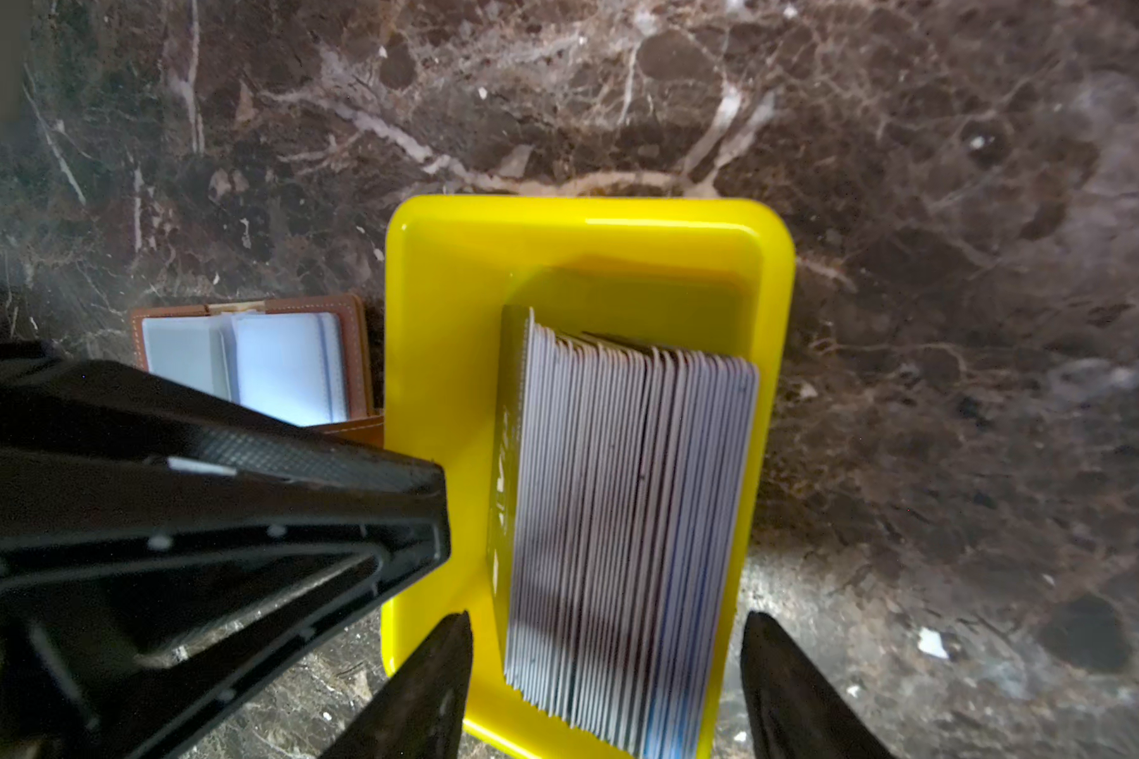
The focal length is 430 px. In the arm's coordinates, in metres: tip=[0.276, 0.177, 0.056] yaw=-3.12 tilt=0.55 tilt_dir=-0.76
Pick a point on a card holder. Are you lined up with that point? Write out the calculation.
Card holder: at (355, 342)
Where the gripper would land: (599, 636)
Offset right in the image ≈ -0.115 m
Offset up in the image ≈ 0.062 m
Image right, in the arm's axes = (cos(yaw), sin(yaw)) = (cos(-3.12), sin(-3.12)) = (-1.000, -0.022)
Image up, in the arm's axes = (-sin(yaw), cos(yaw)) = (0.022, -1.000)
Move = offset right × image right + offset up × image up = -0.115 × (-1.000, -0.022) + 0.062 × (0.022, -1.000) = (0.116, -0.059) m
New position = tip + move = (0.276, 0.177) + (0.116, -0.059) = (0.392, 0.118) m
Distance to move = √(0.116² + (-0.059)²) = 0.130 m
Lined up (within 0.02 m)? 0.130 ≥ 0.02, so no
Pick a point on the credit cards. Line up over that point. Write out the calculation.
Credit cards: at (625, 513)
Where the gripper would land: (599, 636)
Offset right in the image ≈ 0.007 m
Offset up in the image ≈ 0.028 m
Image right, in the arm's axes = (cos(yaw), sin(yaw)) = (cos(-3.12), sin(-3.12)) = (-1.000, -0.022)
Image up, in the arm's axes = (-sin(yaw), cos(yaw)) = (0.022, -1.000)
Move = offset right × image right + offset up × image up = 0.007 × (-1.000, -0.022) + 0.028 × (0.022, -1.000) = (-0.006, -0.028) m
New position = tip + move = (0.276, 0.177) + (-0.006, -0.028) = (0.270, 0.149) m
Distance to move = √((-0.006)² + (-0.028)²) = 0.029 m
Lined up before the move (within 0.02 m)? 0.029 ≥ 0.02, so no
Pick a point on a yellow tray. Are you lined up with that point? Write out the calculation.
Yellow tray: at (447, 296)
Where the gripper would land: (599, 636)
Offset right in the image ≈ -0.050 m
Offset up in the image ≈ 0.073 m
Image right, in the arm's axes = (cos(yaw), sin(yaw)) = (cos(-3.12), sin(-3.12)) = (-1.000, -0.022)
Image up, in the arm's axes = (-sin(yaw), cos(yaw)) = (0.022, -1.000)
Move = offset right × image right + offset up × image up = -0.050 × (-1.000, -0.022) + 0.073 × (0.022, -1.000) = (0.052, -0.072) m
New position = tip + move = (0.276, 0.177) + (0.052, -0.072) = (0.328, 0.105) m
Distance to move = √(0.052² + (-0.072)²) = 0.089 m
Lined up (within 0.02 m)? 0.089 ≥ 0.02, so no
